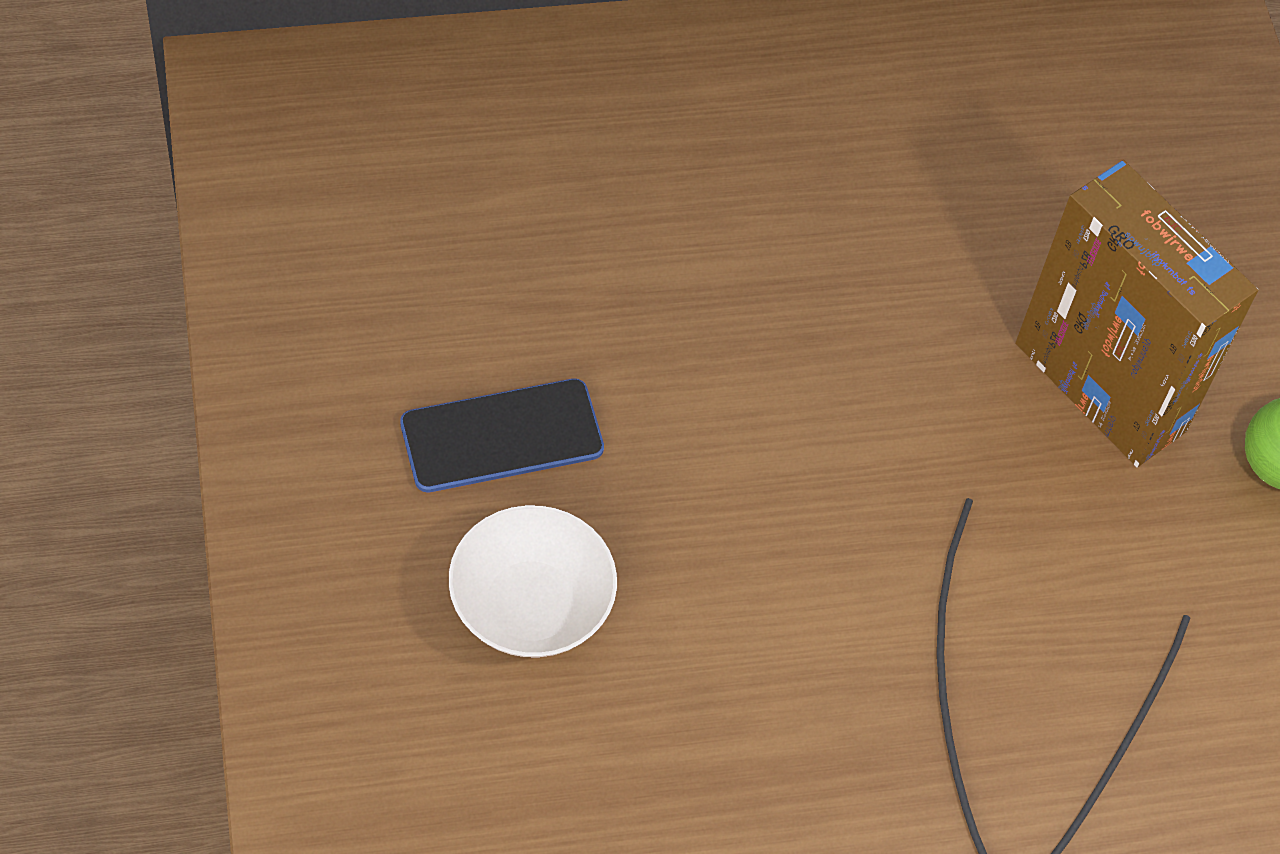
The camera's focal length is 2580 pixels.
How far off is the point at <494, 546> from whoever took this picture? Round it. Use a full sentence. The camera's distance to the point at <494, 546> comes out to 2.1 meters.
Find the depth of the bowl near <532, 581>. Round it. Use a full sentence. Seen from the camera, the bowl near <532, 581> lies at a depth of 2.1 meters.
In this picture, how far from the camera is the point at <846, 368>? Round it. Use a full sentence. Along the camera's viewing axis, the point at <846, 368> is 2.2 meters out.
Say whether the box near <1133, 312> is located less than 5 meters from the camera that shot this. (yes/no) Yes
